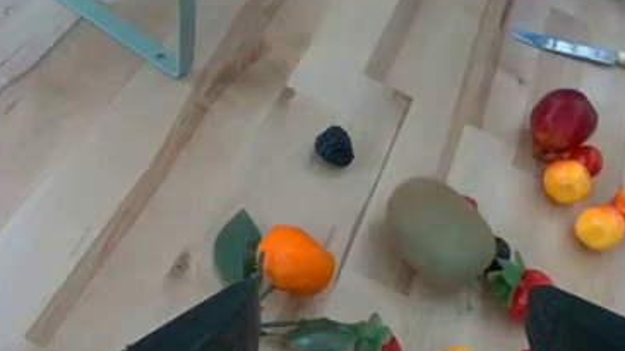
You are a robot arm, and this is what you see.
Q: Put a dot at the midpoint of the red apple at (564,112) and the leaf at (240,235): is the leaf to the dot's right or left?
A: left
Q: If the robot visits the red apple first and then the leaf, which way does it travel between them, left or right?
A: left
